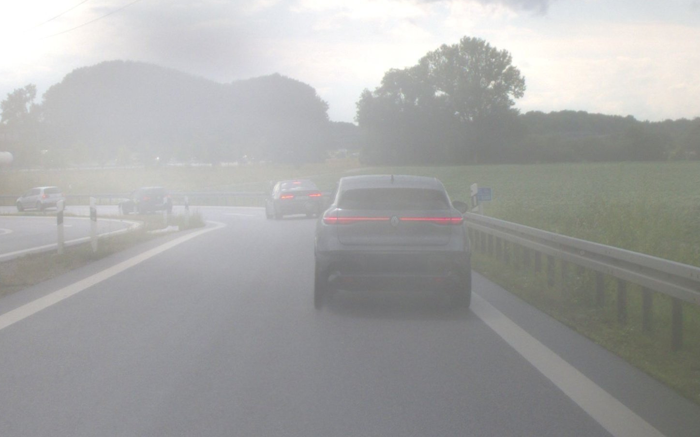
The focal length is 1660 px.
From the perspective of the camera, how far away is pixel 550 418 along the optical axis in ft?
33.7

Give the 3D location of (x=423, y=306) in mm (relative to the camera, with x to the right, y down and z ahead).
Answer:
(770, 911, 17319)

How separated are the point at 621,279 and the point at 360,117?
3.93 meters

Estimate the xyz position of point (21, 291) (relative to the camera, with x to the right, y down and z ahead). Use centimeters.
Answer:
(-424, 94, 2140)

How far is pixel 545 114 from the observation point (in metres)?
39.7

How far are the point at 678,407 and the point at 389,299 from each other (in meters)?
6.57

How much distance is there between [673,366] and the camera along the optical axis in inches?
530

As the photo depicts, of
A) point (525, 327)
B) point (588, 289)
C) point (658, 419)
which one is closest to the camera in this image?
point (658, 419)

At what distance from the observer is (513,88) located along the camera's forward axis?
130 feet

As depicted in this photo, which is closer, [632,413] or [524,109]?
[632,413]

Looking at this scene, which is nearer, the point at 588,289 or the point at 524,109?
the point at 588,289

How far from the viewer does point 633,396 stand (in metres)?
11.3

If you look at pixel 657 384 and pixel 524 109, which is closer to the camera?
pixel 657 384

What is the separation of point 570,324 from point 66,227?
1718 centimetres

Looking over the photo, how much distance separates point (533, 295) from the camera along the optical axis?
2102 centimetres

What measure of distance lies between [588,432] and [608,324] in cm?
753

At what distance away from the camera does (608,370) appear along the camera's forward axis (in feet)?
42.0

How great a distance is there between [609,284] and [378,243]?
127 inches

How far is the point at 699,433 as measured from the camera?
9929 mm

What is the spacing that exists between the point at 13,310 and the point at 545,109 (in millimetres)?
23375

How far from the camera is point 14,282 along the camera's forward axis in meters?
23.2

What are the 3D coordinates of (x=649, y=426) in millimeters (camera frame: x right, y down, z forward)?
(1814, 1250, 10055)

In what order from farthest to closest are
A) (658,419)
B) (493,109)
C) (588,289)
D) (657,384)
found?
(493,109), (588,289), (657,384), (658,419)
